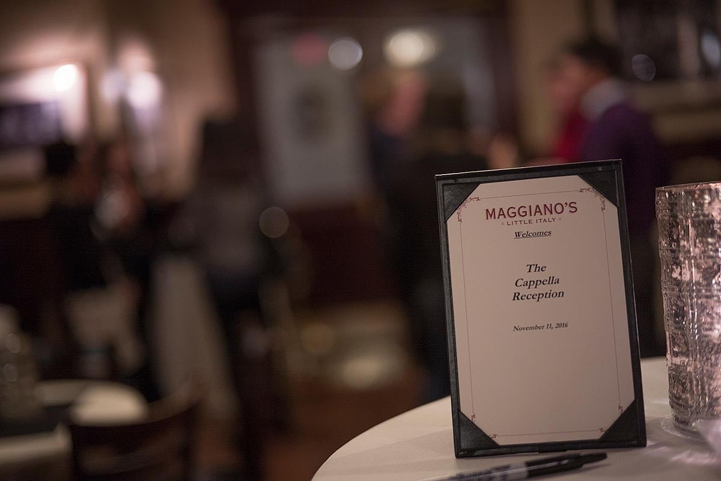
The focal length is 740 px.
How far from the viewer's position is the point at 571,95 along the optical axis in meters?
3.13

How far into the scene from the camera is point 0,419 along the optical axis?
1.76 meters

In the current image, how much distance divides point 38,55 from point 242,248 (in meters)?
2.69

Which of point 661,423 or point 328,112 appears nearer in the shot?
point 661,423

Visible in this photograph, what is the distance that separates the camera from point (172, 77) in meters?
5.88

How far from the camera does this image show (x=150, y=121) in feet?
18.6

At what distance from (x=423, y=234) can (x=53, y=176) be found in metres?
2.21

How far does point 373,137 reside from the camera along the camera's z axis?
6.17 m

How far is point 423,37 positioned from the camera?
6.21 metres

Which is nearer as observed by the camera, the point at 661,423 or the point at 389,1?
the point at 661,423

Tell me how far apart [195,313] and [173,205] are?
1550mm

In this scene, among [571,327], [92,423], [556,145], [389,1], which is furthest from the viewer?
[389,1]

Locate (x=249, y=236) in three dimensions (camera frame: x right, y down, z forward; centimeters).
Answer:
(-56, -2, 368)

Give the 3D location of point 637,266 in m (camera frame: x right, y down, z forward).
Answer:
(1.01, 0.10, 2.69)

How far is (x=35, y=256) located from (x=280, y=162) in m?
2.04

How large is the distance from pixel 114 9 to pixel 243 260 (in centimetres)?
268

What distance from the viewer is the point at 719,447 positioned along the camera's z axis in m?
0.62

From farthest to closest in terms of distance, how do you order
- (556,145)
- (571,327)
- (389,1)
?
(389,1), (556,145), (571,327)

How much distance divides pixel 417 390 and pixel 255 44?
3263 mm

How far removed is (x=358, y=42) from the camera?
20.3 feet

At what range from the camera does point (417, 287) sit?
9.68 feet

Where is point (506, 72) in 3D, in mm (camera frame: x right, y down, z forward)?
(1221, -1404, 6164)

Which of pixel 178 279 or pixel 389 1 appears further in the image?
pixel 389 1
